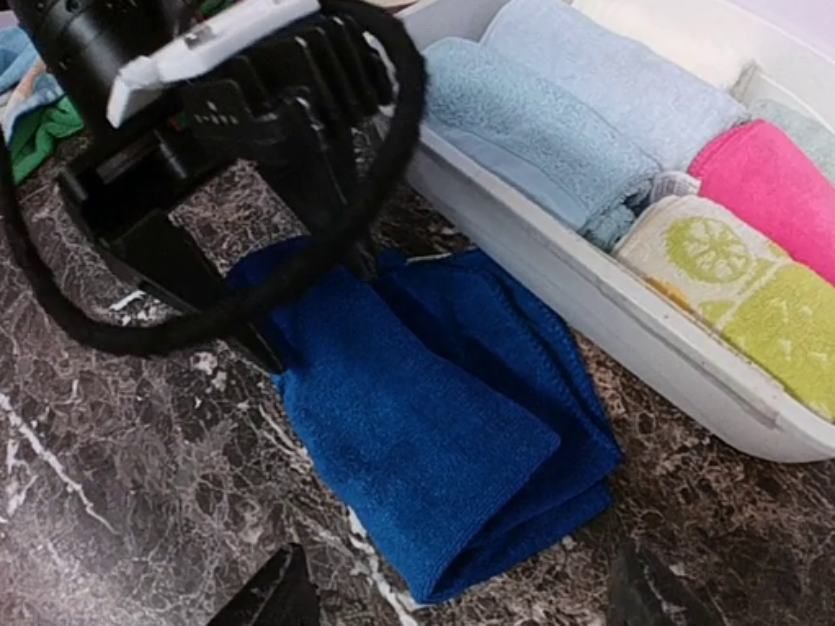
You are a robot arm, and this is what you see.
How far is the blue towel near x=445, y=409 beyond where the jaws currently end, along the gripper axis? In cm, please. about 9.8 cm
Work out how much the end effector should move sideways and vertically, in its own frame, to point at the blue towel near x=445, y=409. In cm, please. left by 0.6 cm, down by 3.7 cm
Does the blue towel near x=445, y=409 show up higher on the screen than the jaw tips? yep
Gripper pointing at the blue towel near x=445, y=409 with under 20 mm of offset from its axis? nope
